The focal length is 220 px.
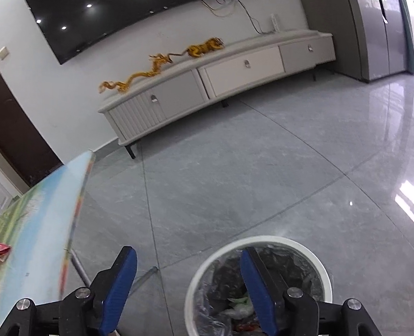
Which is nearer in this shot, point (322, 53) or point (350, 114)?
point (350, 114)

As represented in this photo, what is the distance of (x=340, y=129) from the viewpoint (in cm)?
95.6

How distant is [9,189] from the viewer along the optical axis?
5.676 ft

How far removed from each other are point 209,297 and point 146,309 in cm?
39.2

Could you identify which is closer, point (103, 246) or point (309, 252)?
point (309, 252)

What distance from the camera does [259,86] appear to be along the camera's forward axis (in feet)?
5.338

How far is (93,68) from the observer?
1.236 meters

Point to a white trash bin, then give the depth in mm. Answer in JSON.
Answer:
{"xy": [190, 303], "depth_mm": 316}

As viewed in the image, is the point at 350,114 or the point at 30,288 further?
the point at 350,114

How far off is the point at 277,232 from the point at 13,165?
2.823 metres

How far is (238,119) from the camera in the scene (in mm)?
1317

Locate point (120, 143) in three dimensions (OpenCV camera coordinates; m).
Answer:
(-0.553, -0.166, 1.300)

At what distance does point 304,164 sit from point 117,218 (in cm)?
90.4

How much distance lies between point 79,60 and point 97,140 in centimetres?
65.6

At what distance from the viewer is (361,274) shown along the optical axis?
17.53 inches

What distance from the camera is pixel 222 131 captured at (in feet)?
4.109

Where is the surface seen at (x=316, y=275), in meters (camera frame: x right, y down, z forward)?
(0.188, 0.169, 0.291)

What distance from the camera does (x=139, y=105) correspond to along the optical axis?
1211 mm
